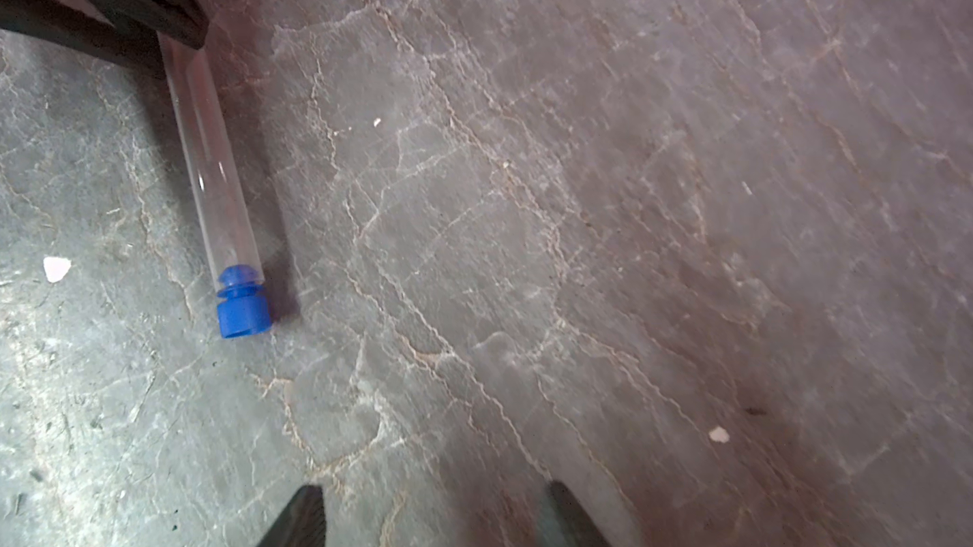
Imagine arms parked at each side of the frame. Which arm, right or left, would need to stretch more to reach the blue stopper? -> Right.
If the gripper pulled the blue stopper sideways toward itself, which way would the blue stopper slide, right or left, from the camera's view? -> Right.
